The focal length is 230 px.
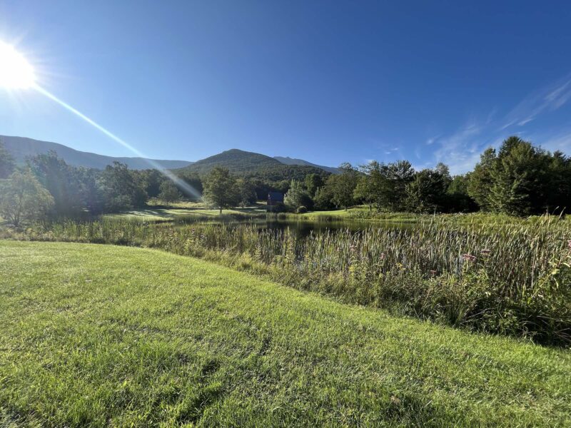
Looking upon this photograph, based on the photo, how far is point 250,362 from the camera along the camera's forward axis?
2621mm

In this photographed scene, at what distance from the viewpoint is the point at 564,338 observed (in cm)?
376

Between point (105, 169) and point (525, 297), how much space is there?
62337 millimetres

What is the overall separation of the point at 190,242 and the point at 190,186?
71.4 meters

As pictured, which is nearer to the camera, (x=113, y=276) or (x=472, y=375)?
(x=472, y=375)

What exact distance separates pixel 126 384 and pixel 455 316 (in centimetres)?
538

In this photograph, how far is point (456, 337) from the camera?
3689mm

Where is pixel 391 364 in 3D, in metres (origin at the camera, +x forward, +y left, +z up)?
(2.74, -1.26, -1.79)

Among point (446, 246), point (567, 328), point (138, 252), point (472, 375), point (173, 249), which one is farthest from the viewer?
point (173, 249)

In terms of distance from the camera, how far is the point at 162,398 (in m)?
2.11

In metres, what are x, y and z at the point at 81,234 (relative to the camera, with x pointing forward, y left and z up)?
(12.91, 11.39, -1.14)

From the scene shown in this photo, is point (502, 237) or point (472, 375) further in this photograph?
point (502, 237)

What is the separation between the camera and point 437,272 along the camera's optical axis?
5.86 metres

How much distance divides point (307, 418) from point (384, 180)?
155 ft

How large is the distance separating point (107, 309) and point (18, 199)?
65.8 ft

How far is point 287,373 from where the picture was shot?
8.19ft

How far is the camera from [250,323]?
11.5 feet

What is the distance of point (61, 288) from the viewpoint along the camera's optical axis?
175 inches

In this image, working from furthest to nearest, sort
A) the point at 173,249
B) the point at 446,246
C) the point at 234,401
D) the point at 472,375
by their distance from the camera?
the point at 173,249
the point at 446,246
the point at 472,375
the point at 234,401

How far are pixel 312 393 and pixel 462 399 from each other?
1.48 metres

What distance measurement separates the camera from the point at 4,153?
116 feet

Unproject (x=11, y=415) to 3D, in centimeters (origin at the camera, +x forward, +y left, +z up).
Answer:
(187, 221, -163)

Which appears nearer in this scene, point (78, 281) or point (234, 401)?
point (234, 401)
